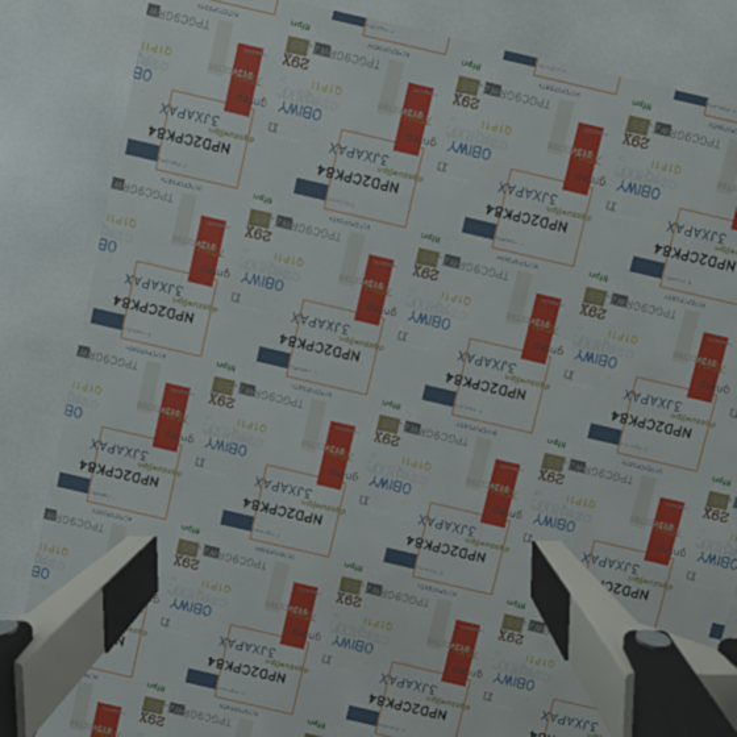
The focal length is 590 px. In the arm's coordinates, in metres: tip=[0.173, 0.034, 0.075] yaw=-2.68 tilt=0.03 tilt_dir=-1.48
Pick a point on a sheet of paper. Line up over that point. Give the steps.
Sheet of paper: at (392, 378)
Spot straight below the gripper: (351, 506)
Offset right in the picture ≈ 0.013 m
Offset up in the picture ≈ 0.039 m
Picture right, in the arm's axes = (cos(yaw), sin(yaw)) = (cos(-2.68), sin(-2.68)) = (-0.895, -0.445)
Picture up, in the arm's axes = (-sin(yaw), cos(yaw)) = (0.445, -0.895)
Move = offset right × picture right + offset up × picture up = 0.013 × (-0.895, -0.445) + 0.039 × (0.445, -0.895) = (0.006, -0.041) m
Target = tip + move = (0.173, 0.034) + (0.006, -0.041) = (0.179, -0.007) m
Distance to move = √(0.006² + (-0.041)²) = 0.041 m
Lined up before moving (within 0.02 m)? 0.041 ≥ 0.02, so no
